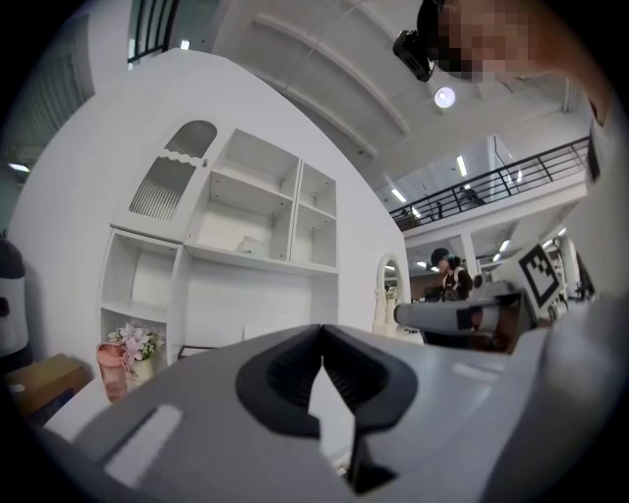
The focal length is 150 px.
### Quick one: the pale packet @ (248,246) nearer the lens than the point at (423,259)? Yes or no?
yes

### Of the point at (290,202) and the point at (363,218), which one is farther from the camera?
the point at (363,218)

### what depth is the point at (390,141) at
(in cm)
about 390.0 cm

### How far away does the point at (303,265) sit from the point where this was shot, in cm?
about 65.7 cm

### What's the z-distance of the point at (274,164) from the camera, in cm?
about 82.4 cm

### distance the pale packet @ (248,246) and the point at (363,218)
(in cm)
about 125.5 cm

